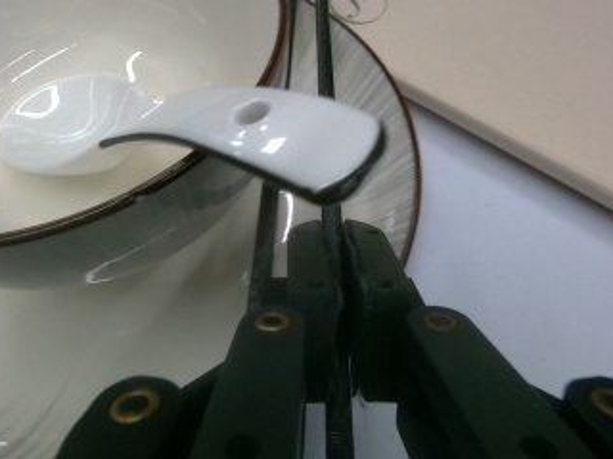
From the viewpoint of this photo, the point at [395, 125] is 138 millimetres away.
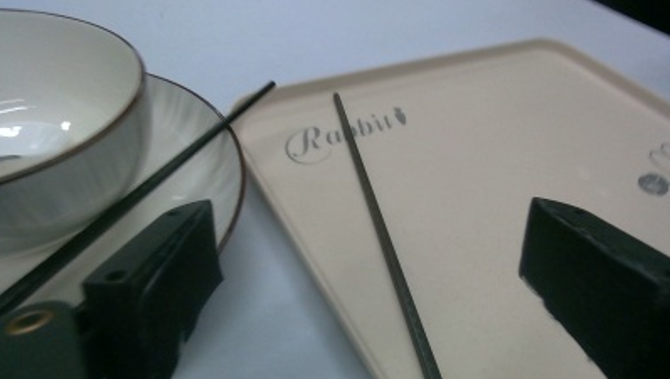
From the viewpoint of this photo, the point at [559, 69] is 366 millimetres away.
